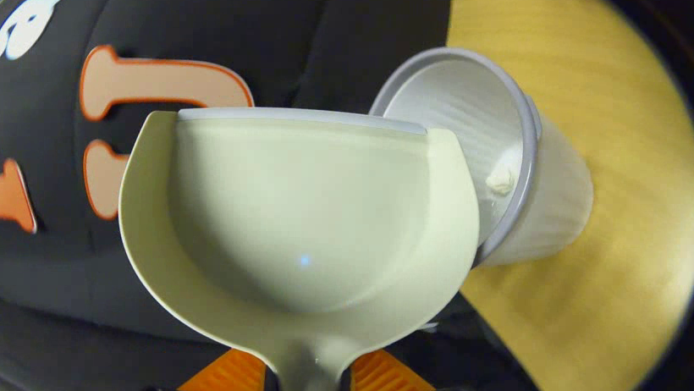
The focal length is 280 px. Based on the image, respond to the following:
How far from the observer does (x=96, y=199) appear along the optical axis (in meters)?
0.335

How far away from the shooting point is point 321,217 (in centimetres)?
16.1

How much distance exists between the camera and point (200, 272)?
0.449 feet

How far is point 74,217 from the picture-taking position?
1.058 feet

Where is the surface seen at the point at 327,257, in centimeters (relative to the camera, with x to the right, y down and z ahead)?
(-1.1, 4.2, 15.6)

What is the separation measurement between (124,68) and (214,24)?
0.543ft

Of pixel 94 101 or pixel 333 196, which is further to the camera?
pixel 94 101

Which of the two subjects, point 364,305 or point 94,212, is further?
point 94,212

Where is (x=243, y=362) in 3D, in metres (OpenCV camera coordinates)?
(-0.042, 0.082, 0.090)

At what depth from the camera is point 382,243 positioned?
0.550ft

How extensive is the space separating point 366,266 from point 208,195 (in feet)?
0.361

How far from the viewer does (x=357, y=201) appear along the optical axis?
168 millimetres

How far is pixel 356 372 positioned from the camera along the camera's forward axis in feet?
0.302

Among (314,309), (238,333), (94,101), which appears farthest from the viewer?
(94,101)

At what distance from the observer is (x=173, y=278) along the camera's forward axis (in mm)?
116

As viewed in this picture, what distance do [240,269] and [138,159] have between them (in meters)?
0.099

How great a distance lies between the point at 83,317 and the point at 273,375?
0.756 m

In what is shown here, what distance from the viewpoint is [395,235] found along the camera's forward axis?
171 mm

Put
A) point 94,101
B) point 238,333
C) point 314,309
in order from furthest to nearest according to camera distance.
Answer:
point 94,101 > point 314,309 > point 238,333

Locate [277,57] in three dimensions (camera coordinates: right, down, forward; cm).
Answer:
(-10.4, -26.3, 38.8)

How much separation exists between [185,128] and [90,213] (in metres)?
0.424

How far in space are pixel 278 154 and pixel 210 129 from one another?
49 millimetres

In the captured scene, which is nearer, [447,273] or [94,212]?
[447,273]
